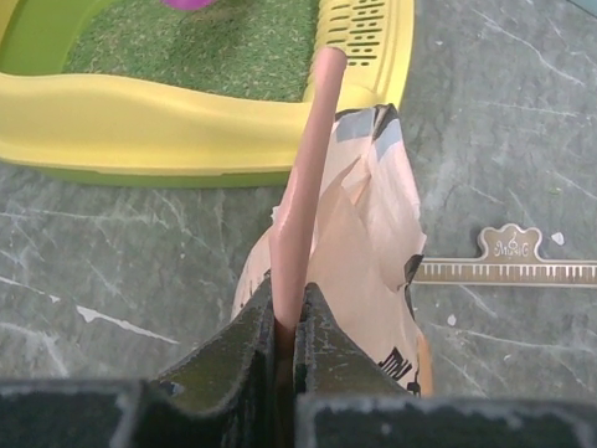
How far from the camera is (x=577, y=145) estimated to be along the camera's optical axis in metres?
0.44

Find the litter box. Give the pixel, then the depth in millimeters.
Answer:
(153,133), 385 millimeters

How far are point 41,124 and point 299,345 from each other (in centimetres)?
36.5

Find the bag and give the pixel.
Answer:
(375, 240)

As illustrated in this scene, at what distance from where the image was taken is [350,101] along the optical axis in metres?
0.37

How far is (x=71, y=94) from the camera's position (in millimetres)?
366

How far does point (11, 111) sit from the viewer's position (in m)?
0.39

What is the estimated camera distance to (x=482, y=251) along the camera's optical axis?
41.3cm

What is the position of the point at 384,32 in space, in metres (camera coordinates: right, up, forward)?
(0.065, 0.145, 0.405)

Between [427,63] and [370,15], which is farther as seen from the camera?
[427,63]

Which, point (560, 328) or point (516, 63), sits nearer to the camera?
point (560, 328)

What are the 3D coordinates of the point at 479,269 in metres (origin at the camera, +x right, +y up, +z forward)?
(0.139, -0.035, 0.405)

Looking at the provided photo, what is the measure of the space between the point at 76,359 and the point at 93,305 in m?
0.04

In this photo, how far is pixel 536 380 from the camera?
0.37m

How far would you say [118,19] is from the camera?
562 millimetres

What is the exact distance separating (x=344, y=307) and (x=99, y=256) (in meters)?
0.37

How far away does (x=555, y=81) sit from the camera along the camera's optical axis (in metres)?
0.47

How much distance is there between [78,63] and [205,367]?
1.753 ft

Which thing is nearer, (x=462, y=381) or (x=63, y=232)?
(x=462, y=381)
